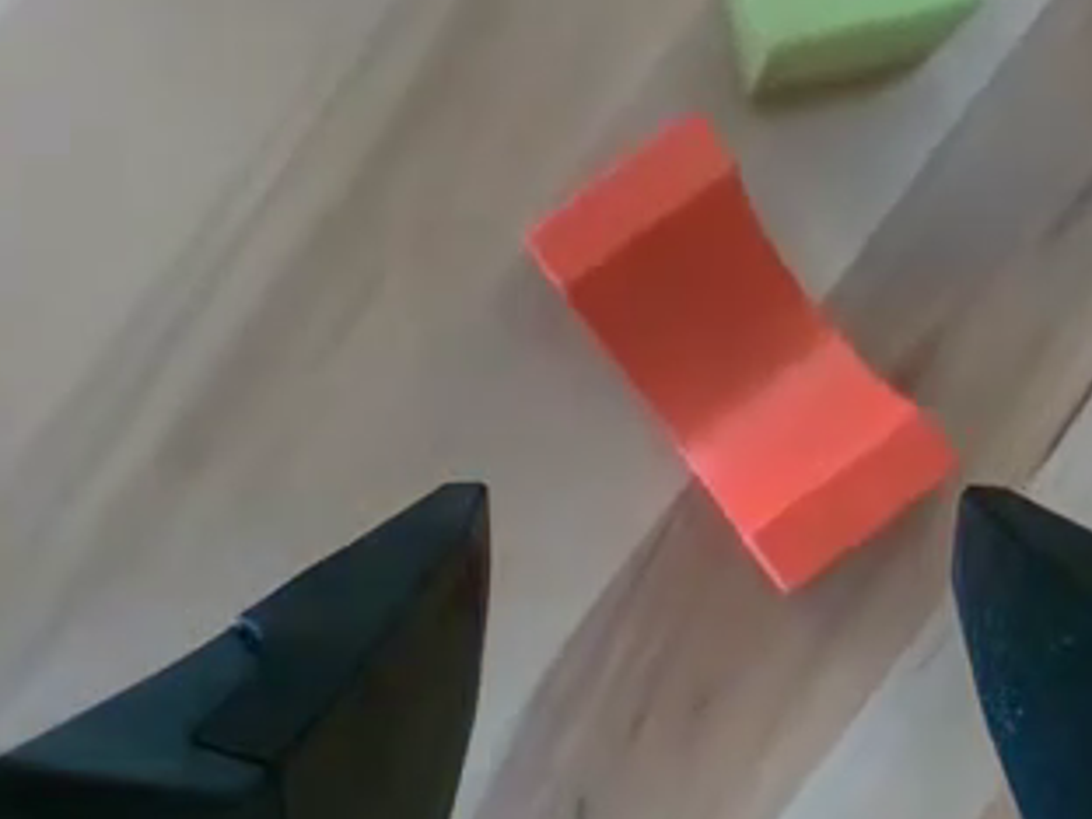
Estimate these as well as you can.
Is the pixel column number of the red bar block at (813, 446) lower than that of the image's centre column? No.
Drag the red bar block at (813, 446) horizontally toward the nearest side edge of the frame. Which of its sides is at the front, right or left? Right.
